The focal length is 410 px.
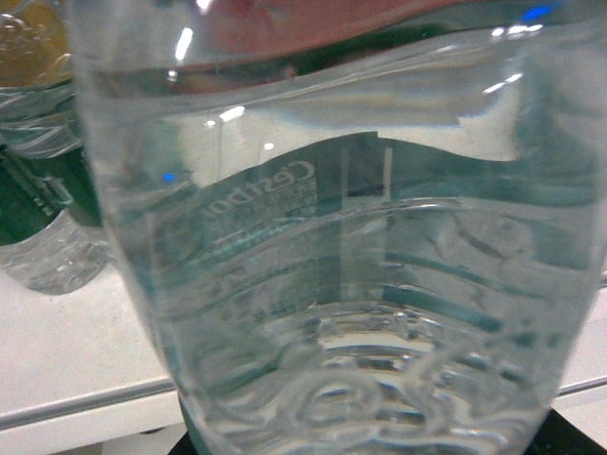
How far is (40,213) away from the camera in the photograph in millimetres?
247

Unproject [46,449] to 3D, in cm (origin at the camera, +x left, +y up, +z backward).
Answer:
(16.2, -14.0, -25.8)

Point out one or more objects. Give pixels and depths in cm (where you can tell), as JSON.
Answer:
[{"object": "white shelf", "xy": [52, 363], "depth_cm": 26.5}, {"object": "water bottle", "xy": [349, 240]}]

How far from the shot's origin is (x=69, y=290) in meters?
0.30

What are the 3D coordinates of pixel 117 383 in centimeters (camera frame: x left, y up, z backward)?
(11.4, -9.6, -25.0)

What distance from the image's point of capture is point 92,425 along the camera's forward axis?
0.824ft

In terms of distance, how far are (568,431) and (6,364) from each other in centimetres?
31.8

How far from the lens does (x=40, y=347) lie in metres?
0.27

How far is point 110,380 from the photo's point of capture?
9.93 inches

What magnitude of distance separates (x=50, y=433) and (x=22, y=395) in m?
0.03

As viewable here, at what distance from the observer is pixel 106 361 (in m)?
0.26

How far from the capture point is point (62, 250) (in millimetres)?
271

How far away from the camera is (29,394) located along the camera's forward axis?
25.4cm

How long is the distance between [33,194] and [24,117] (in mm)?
59

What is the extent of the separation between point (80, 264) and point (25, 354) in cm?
6.6
